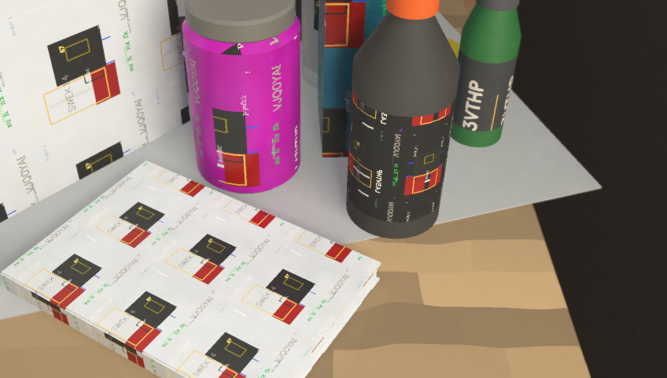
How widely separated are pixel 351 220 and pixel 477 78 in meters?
0.14

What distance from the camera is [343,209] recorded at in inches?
21.04

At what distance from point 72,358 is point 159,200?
0.12 m

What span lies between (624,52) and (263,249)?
0.65 m

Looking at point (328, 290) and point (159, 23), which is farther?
point (159, 23)

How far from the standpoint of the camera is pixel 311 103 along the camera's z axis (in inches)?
24.94

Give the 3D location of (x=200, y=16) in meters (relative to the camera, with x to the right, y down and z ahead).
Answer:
(-0.079, -0.103, 0.462)

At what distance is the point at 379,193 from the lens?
49.1 cm

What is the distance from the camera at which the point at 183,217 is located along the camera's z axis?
1.645 feet

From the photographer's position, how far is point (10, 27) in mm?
456

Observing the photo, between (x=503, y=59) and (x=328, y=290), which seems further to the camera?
(x=503, y=59)

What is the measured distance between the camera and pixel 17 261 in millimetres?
467

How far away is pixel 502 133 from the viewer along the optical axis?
608mm

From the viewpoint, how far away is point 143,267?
18.37 inches

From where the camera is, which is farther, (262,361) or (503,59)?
(503,59)

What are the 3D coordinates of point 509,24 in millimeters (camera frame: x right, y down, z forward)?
(121, -114, 533)

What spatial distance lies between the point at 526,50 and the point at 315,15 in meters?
0.85
